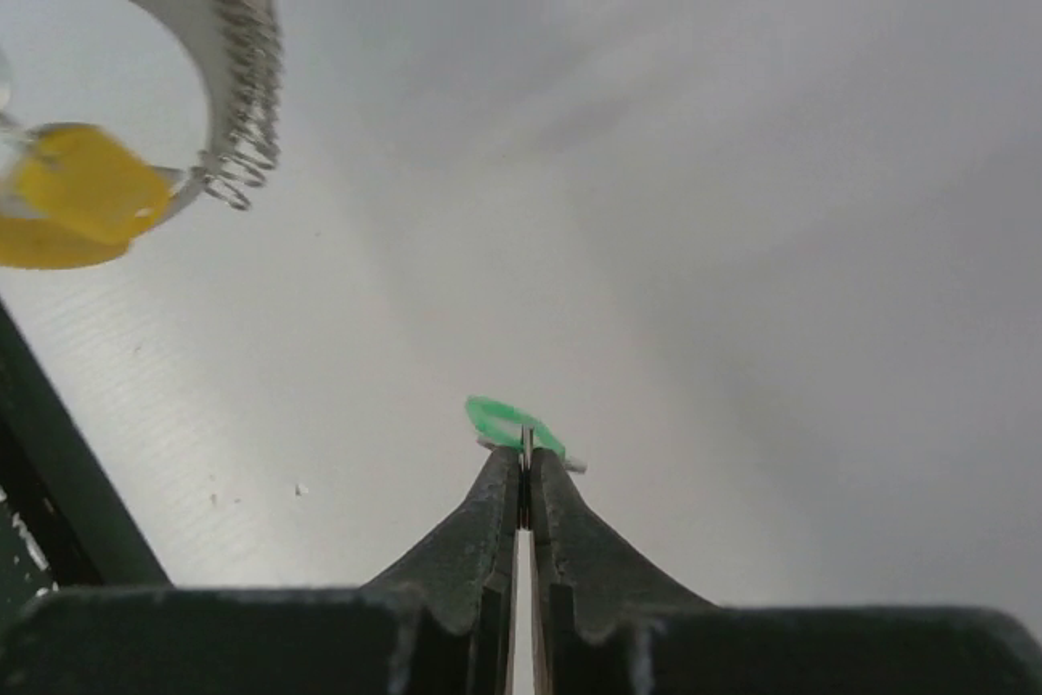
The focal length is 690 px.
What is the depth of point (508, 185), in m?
0.33
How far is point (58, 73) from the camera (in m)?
0.30
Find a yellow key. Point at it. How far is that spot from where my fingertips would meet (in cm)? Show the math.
Where the fingertips would meet: at (524, 465), depth ≈ 14.9 cm
Yellow key: at (84, 183), depth ≈ 15.3 cm
Ahead = object depth - fingertip depth = 15.3 - 14.9 = 0.4 cm
Right of the fingertips ≈ -9.9 cm
Down from the fingertips ≈ -6.2 cm
Straight-line distance = sqrt(ahead^2 + right^2 + down^2) = sqrt(0.4^2 + (-9.9)^2 + (-6.2)^2) = 11.7 cm
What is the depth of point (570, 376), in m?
0.33
